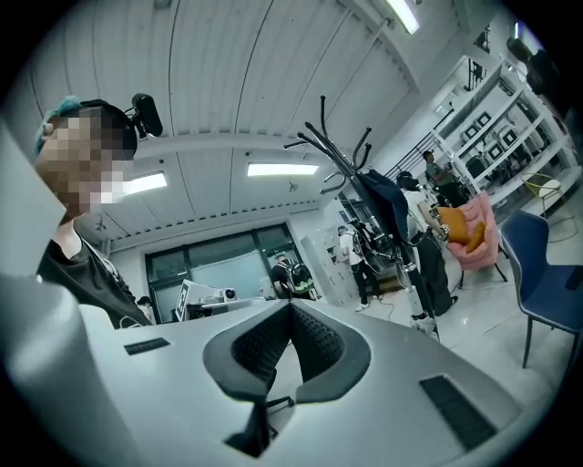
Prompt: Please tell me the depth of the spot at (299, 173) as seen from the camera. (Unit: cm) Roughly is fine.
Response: 207 cm

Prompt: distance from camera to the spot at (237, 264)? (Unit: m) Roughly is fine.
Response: 2.95 m

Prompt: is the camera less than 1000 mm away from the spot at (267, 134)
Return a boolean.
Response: false

